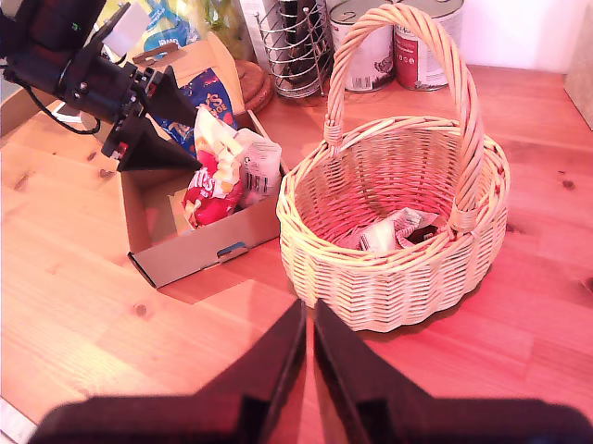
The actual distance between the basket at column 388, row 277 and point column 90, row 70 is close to 35.0 centimetres.
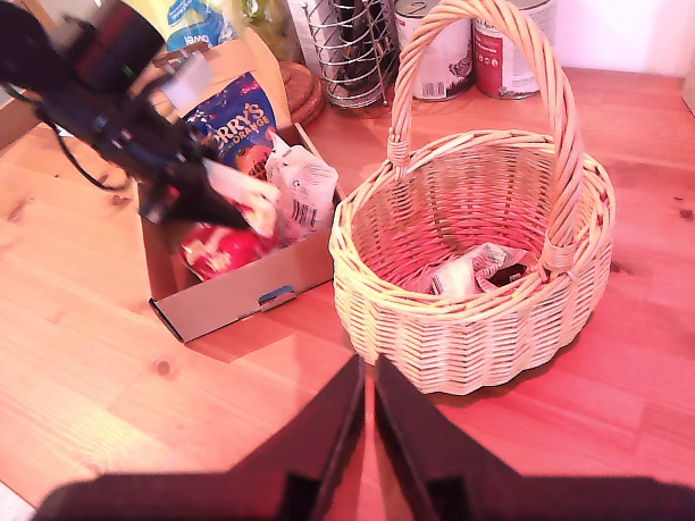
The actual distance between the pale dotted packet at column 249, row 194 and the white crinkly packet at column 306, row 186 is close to 5.9 centimetres.
